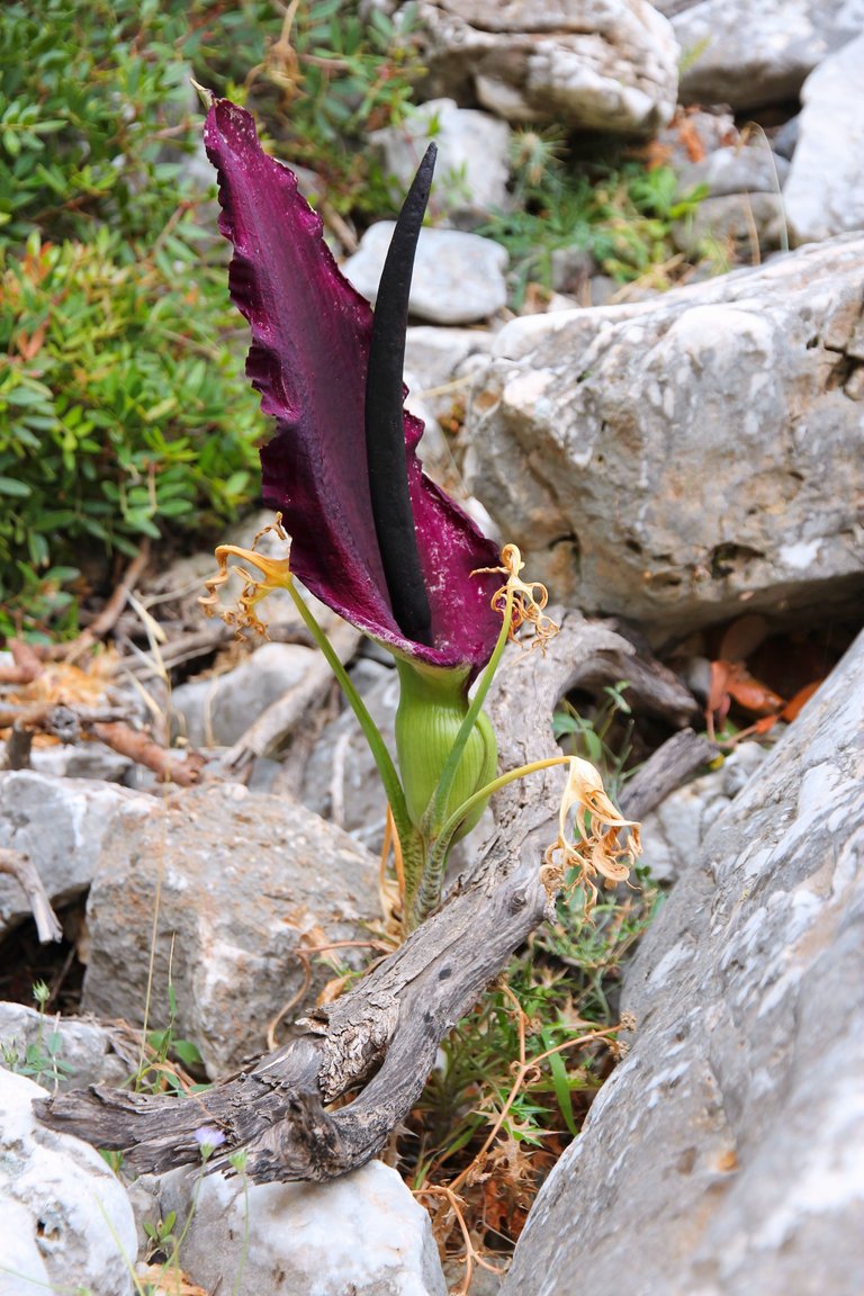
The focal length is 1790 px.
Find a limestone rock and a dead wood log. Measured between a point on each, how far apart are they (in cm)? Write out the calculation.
Limestone rock: pixel (221, 914), depth ≈ 116.0 cm
Dead wood log: pixel (404, 981), depth ≈ 99.2 cm
Difference in the image plane ≈ 12.2 cm
Depth difference = 116.0 - 99.2 = 16.8 cm
Total distance = sqrt(difference in the image plane^2 + depth difference^2) = sqrt(12.2^2 + 16.8^2) = 20.8 cm
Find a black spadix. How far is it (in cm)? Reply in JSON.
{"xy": [393, 416], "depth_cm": 100.5}
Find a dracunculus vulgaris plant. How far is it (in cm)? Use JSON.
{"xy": [365, 502], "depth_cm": 104.4}
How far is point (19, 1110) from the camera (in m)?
0.88
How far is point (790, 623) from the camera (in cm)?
145.6
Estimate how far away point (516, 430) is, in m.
1.35
